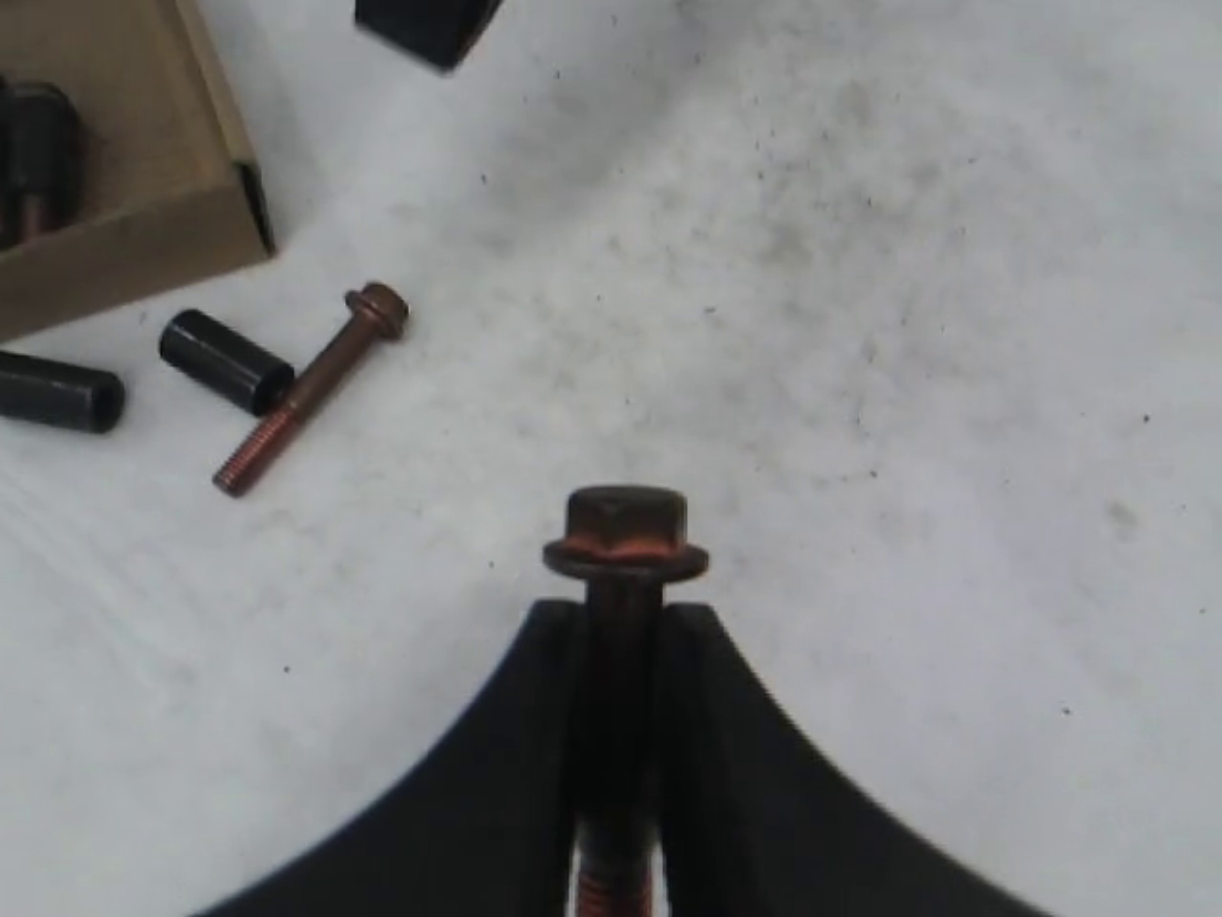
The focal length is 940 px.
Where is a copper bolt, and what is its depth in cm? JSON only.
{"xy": [379, 310], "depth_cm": 27.8}
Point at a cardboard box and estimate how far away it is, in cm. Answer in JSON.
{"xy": [172, 218], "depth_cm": 27.0}
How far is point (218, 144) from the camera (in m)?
0.318
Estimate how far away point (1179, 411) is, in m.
0.300
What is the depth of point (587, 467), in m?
0.276
